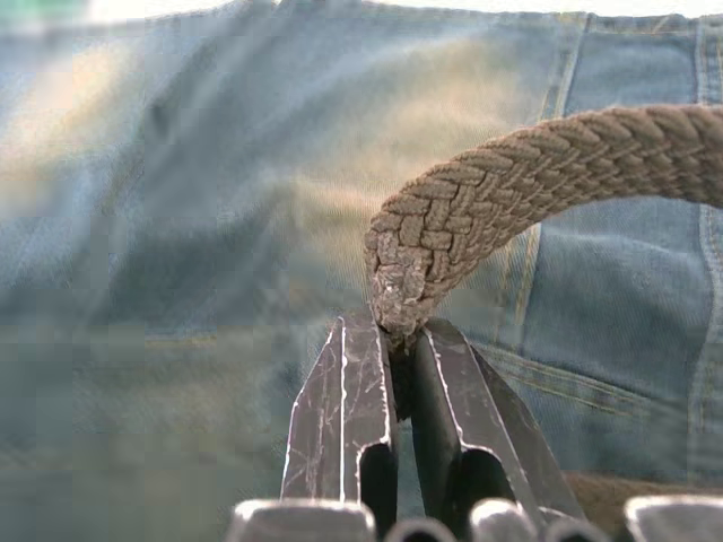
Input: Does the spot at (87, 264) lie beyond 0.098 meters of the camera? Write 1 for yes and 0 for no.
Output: 1
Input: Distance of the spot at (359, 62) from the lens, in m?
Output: 0.230 meters
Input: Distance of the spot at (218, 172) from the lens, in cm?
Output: 19.5 centimeters
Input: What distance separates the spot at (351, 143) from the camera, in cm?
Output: 20.1 centimeters
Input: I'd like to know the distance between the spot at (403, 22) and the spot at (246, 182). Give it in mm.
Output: 138 millimeters
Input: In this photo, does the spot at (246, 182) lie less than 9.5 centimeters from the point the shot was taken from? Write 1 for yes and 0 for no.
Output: 0
